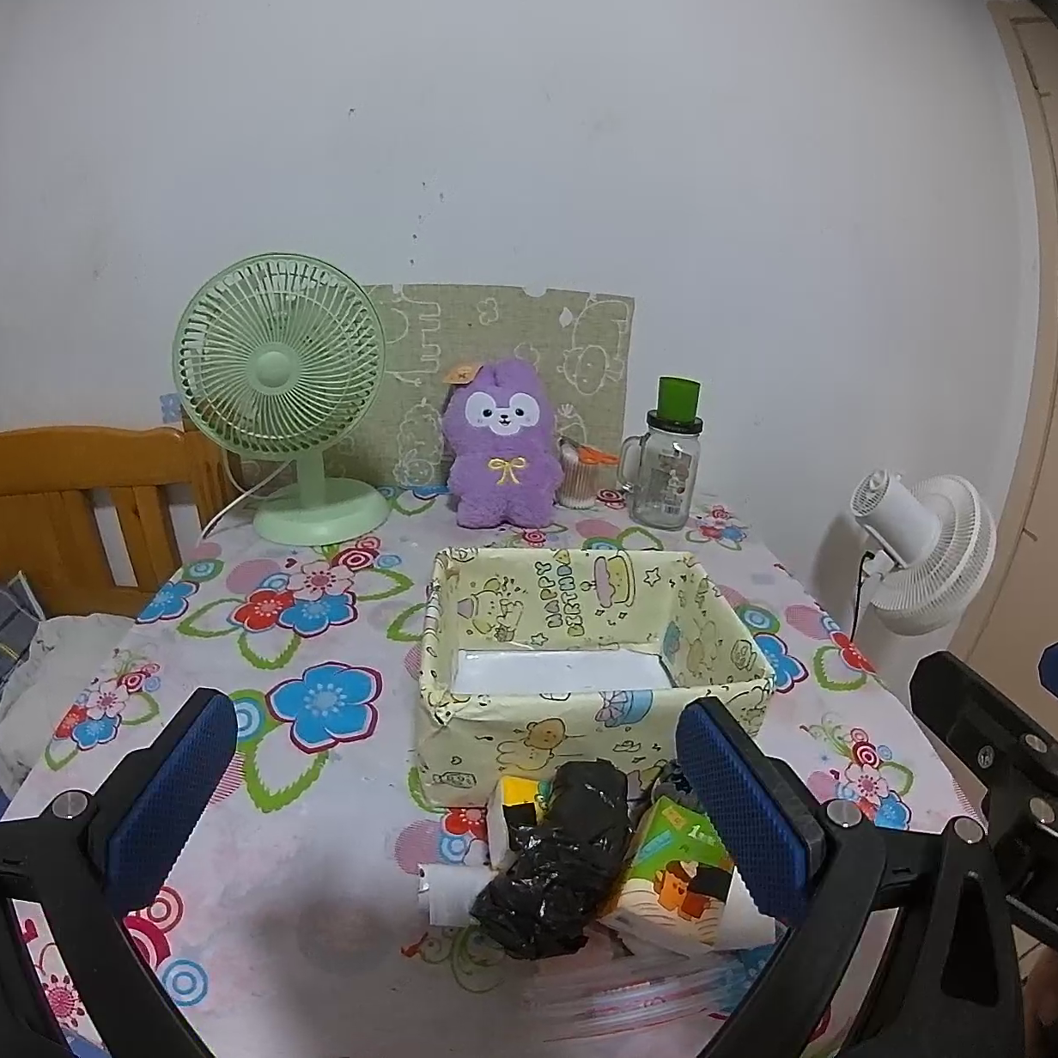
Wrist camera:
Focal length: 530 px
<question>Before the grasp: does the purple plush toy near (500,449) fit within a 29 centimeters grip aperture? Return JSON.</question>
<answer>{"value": true}</answer>
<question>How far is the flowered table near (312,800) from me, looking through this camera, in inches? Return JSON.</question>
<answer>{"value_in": 11.4}</answer>
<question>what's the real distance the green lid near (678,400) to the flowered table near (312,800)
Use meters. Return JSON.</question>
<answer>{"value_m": 0.555}</answer>
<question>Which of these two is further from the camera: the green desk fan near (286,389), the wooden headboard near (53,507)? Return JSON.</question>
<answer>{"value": "wooden headboard"}</answer>
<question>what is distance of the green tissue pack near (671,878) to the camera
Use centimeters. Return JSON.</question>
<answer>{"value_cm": 18.8}</answer>
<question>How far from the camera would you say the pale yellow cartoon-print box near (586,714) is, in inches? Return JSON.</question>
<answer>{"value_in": 9.5}</answer>
